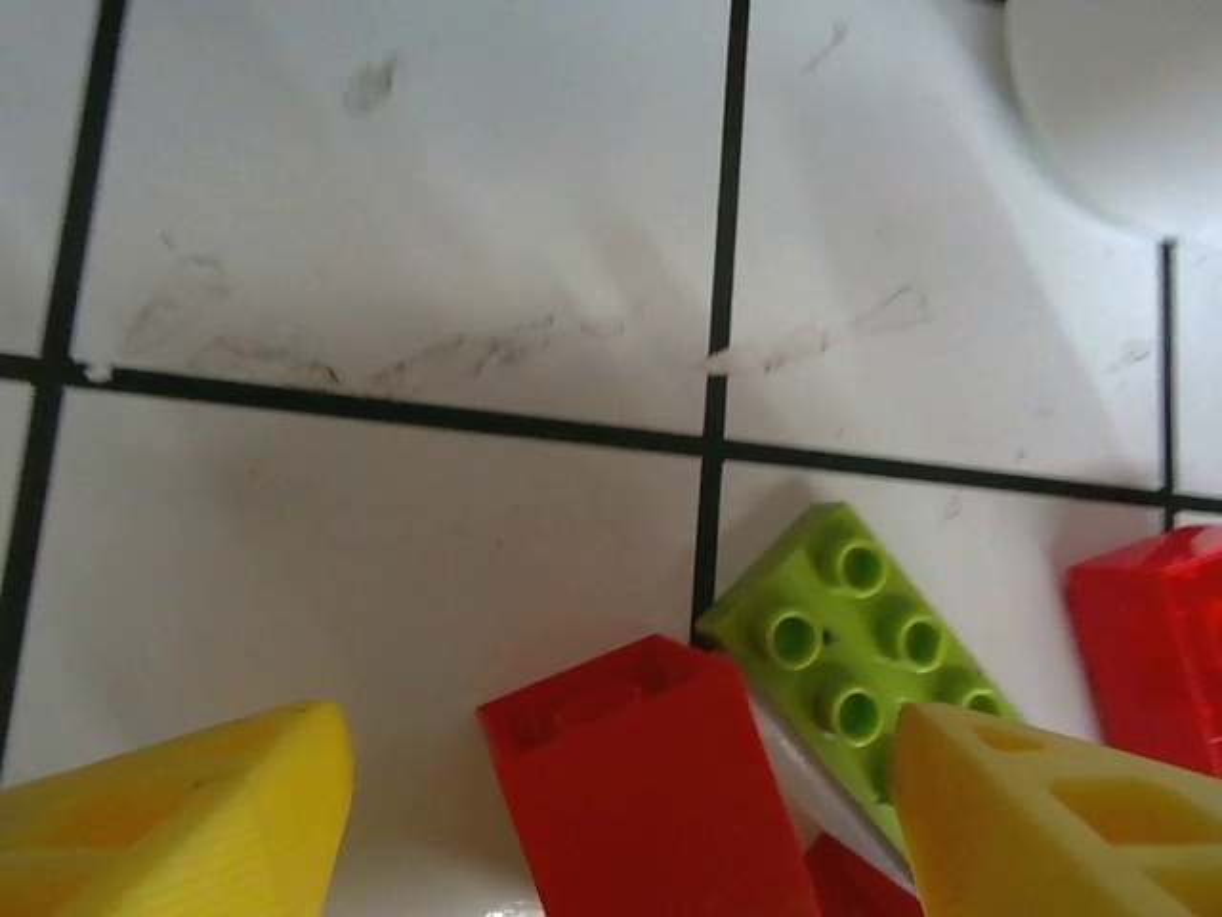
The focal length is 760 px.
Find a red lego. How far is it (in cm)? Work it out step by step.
Position in the image: (638, 784)
Opposite edges: (523, 849), (768, 764)
Span in pixels = √((768 - 523)² + (849 - 764)²) = 259 px
Actual span ≈ 3.1 cm
Distance from the camera = focal length · actual span / span in pixels = 760 · 3.1 / 259 = 9.1 cm
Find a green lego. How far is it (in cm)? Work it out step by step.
Position in the image: (825, 625)
Opposite edges: (796, 735), (933, 610)
Span in pixels = √((933 - 796)² + (735 - 610)²) = 185 px
Actual span ≈ 3.0 cm
Distance from the camera = focal length · actual span / span in pixels = 760 · 3.0 / 185 = 12.3 cm
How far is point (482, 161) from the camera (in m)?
0.123
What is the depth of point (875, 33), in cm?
14.5
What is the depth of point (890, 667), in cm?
12.2
